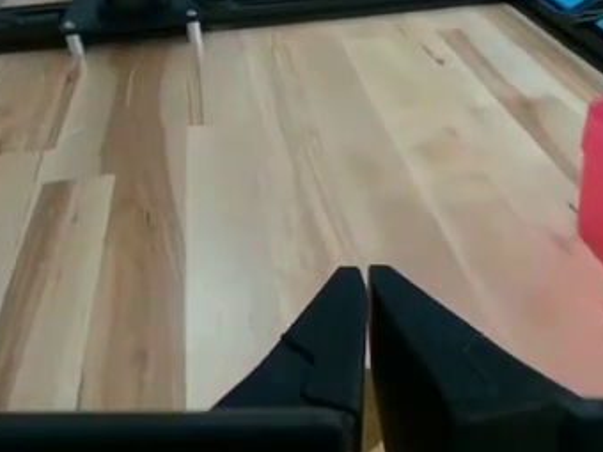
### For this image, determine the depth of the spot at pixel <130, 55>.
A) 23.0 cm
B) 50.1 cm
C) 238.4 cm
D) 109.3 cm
B

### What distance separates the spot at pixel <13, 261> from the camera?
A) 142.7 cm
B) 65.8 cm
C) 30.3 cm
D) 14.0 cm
C

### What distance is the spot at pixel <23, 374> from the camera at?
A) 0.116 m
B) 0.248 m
B

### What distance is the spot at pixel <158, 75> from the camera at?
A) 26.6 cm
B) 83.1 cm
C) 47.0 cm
C

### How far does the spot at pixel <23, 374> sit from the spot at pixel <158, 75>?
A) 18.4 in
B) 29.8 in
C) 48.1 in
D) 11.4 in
D

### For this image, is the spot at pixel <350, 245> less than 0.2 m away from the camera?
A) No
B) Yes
A

